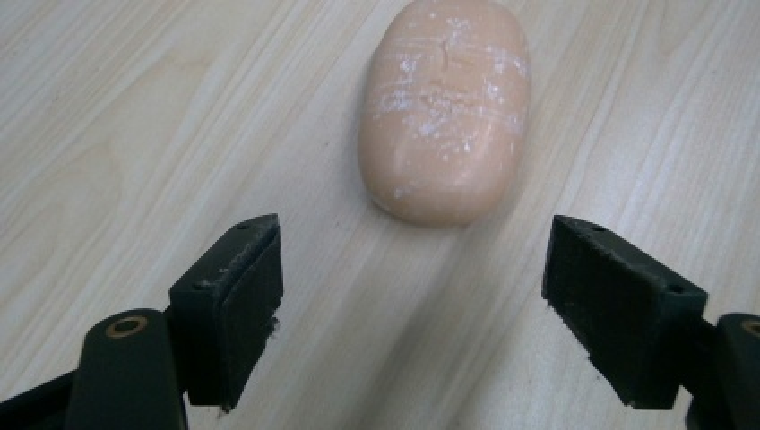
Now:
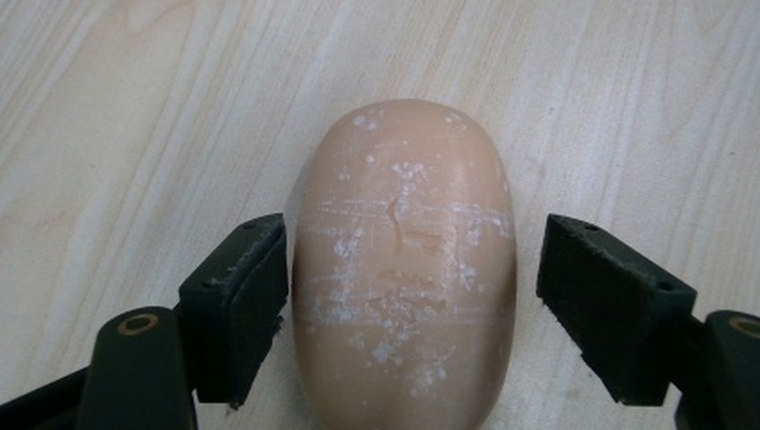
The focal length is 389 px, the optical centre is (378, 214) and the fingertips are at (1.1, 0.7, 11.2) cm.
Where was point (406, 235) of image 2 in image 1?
[451, 60]
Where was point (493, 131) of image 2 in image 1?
[522, 21]
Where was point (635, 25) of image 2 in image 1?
out of view
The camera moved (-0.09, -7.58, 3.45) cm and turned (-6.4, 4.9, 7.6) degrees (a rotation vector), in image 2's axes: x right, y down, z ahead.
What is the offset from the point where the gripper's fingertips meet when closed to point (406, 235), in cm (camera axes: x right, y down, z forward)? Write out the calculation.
In image 1: (451, 60)
Lens distortion: small
Corrected for the turn = (451, 60) rotated by (6.4, -4.9, -7.6) degrees = (395, 3)
Parallax in y = 3 - 235 = -232 px
Pixels from centre = 3 - 214 = -211 px
Depth = (focal length * move down - pixels from centre * move ahead) / parallax = (389 * (-7.58) - (-211) * 3.45) / (-232) = (-2948.62 - (-727.95)) / (-232) = -2220.67 / (-232) = 9.6 cm
Right of the camera = (x - centre x) * depth / focal length = (406 - 378) * 9.6 / 389 = 0.7 cm
Down from the camera = (y - centre y) * depth / focal length = (235 - 214) * 9.6 / 389 = 0.5 cm
Offset = (right, down, depth) - fingertips = (0.7, 0.5, 9.6) - (1.1, 0.7, 11.2) = (-0.4, -0.2, -1.6) cm
Between the fingers? yes
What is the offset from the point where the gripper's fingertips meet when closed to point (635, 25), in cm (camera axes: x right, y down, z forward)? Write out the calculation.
In image 1: out of view, so can't triangulate
Estimated depth ≈ 13.2 cm
Right of the camera = (x - centre x) * depth / focal length = (635 - 378) * 13.2 / 389 = 8.7 cm
Down from the camera = (y - centre y) * depth / focal length = (25 - 214) * 13.2 / 389 = -6.4 cm
Offset = (right, down, depth) - fingertips = (8.7, -6.4, 13.2) - (1.1, 0.7, 11.2) = (7.6, -7.1, 2.0) cm
Between the fingers? no
